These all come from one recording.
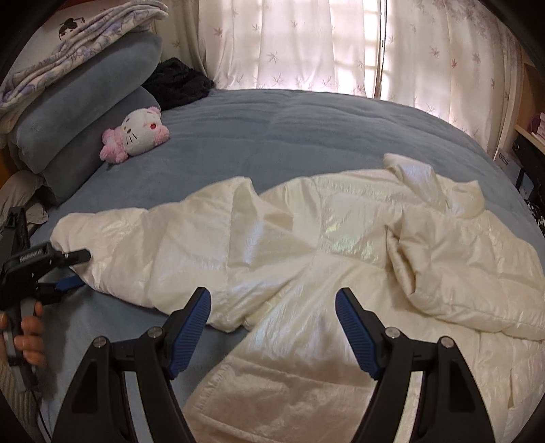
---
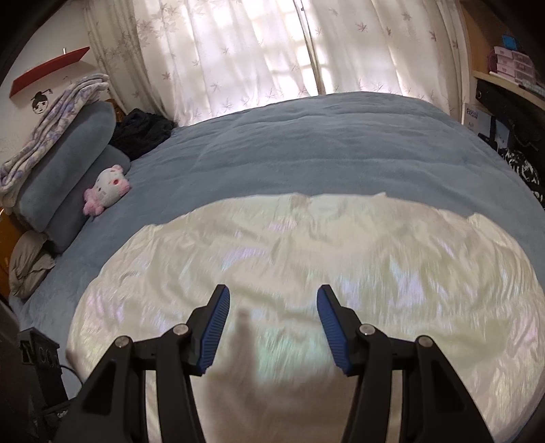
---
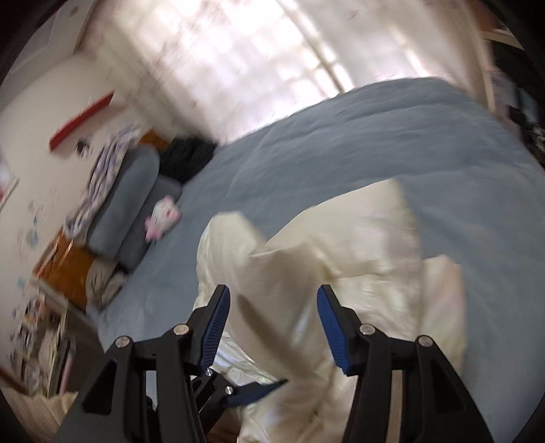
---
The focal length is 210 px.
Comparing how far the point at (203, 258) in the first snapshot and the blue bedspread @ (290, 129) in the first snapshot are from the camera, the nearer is the point at (203, 258) in the first snapshot.
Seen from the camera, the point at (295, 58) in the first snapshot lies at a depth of 32 inches.
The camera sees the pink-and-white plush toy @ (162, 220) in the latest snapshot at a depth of 35 inches.
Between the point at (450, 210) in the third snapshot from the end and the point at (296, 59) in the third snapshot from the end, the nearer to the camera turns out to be the point at (450, 210) in the third snapshot from the end.
